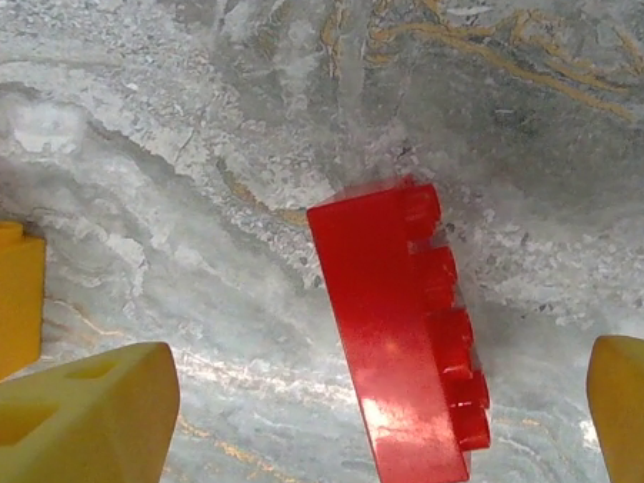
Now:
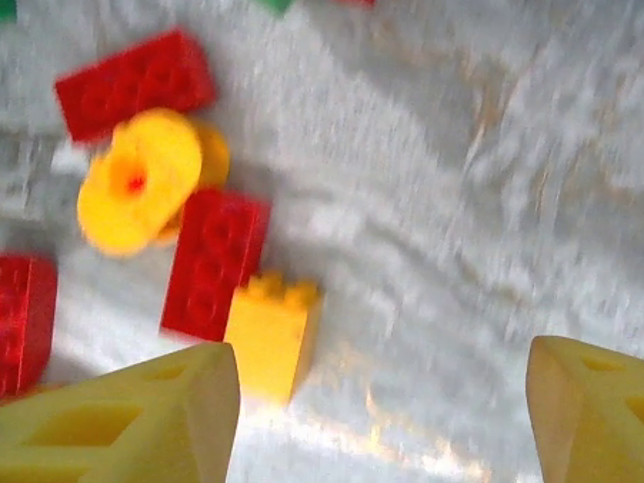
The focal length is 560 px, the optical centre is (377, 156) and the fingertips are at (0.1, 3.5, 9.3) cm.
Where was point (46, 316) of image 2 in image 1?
out of view
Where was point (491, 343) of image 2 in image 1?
[285, 294]
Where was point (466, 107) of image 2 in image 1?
out of view
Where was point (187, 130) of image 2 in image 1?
out of view
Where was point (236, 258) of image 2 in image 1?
out of view
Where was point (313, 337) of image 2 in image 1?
[32, 303]
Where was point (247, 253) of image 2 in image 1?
out of view
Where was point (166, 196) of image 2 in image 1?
out of view
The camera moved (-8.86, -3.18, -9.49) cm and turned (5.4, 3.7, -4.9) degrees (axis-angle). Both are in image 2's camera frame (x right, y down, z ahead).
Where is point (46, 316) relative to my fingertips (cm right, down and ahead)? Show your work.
Same point in image 1: out of view, so can't triangulate
Depth ≈ 26.1 cm
Right of the camera ≈ -15.6 cm
Down from the camera ≈ 7.6 cm
From the fingertips = (right, down, depth) − fingertips = (-15.6, 7.6, 26.1) − (0.1, 3.5, 9.3) = (-15.7, 4.1, 16.8) cm
Between the fingers? no
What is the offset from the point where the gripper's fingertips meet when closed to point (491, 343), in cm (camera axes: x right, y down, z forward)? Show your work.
Same point in image 1: (285, 294)
Lens distortion: small
Without the rotation = (285, 294) rotated by (-5.4, -3.7, 4.9) degrees = (230, 343)
Disparity in x = 230 − 491 = -261 px
Pixels from centre = 230 − 377 = -147 px
Depth = (focal length × move right − pixels from centre × move ahead) ÷ disparity = (560 × (-8.86) − (-147) × (-9.49)) ÷ (-261) = (-4961.6 − 1395.03) ÷ (-261) = -6356.63 ÷ (-261) = 24.4 cm
Right of the camera = (x − centre x) × depth ÷ focal length = (491 − 377) × 24.4 ÷ 560 = 5.0 cm
Down from the camera = (y − centre y) × depth ÷ focal length = (343 − 156) × 24.4 ÷ 560 = 8.1 cm
From the fingertips = (right, down, depth) − fingertips = (5.0, 8.1, 24.4) − (0.1, 3.5, 9.3) = (4.9, 4.6, 15.1) cm
Between the fingers? no
